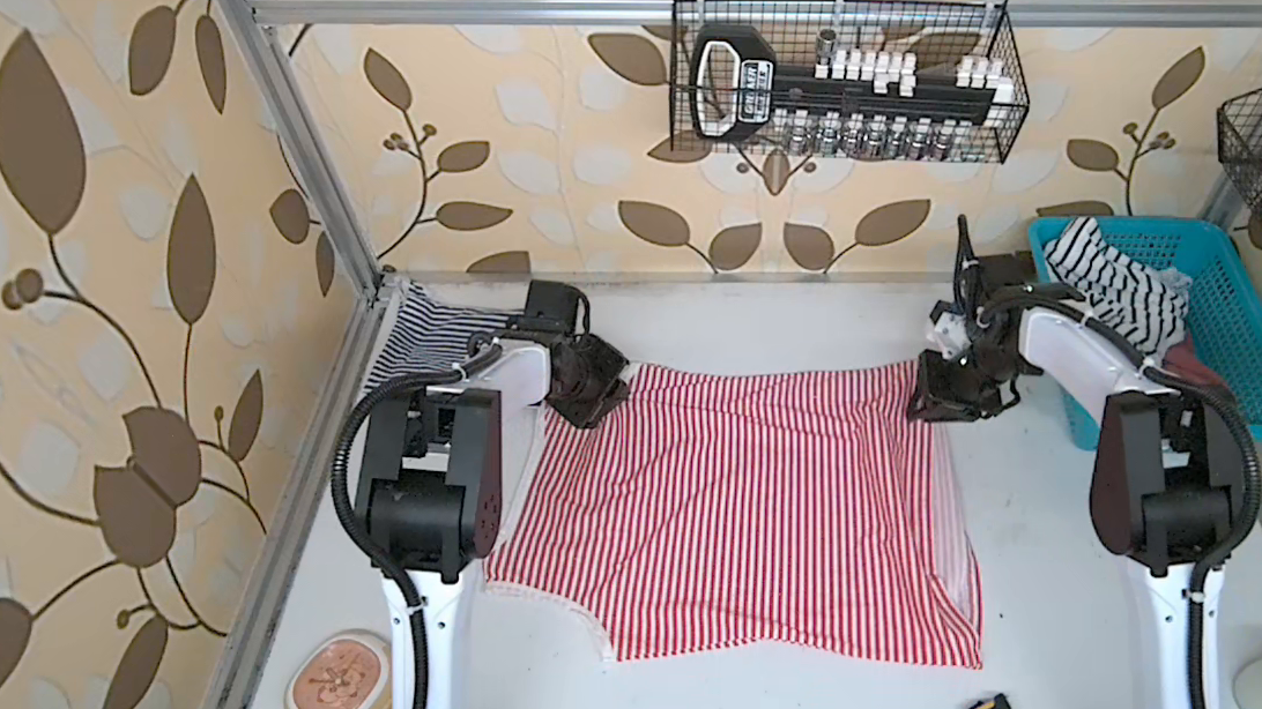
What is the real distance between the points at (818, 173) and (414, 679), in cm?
77.9
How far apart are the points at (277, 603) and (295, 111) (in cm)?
58.0
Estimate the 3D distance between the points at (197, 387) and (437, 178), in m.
0.412
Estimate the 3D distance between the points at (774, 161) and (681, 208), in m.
0.149
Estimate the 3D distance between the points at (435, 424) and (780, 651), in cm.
44.2
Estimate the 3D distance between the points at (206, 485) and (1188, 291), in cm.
123.4
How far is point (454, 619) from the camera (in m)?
0.628
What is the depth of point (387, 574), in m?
0.623
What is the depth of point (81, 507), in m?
0.729
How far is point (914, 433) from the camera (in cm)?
106.1
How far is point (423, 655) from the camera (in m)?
0.625
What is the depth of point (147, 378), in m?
0.810
